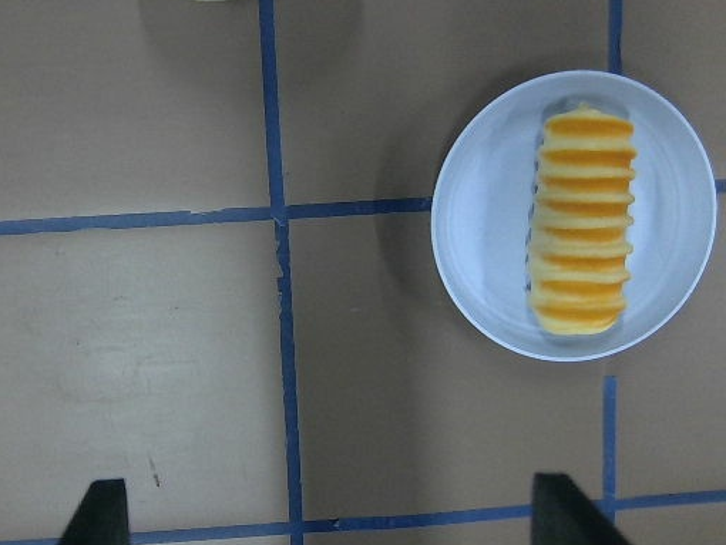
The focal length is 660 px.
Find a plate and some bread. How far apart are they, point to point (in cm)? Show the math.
Plate: at (484, 189), depth ≈ 47.2 cm
Bread: at (578, 246), depth ≈ 45.0 cm
Gap across the image ≈ 7.0 cm
Depth gap = 47.2 − 45.0 = 2.2 cm
Distance = √(gap across the image² + depth gap²) = √(7.0² + 2.2²) = 7.3 cm
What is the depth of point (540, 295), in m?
0.466
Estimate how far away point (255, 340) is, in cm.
48.1
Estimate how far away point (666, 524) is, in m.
0.509
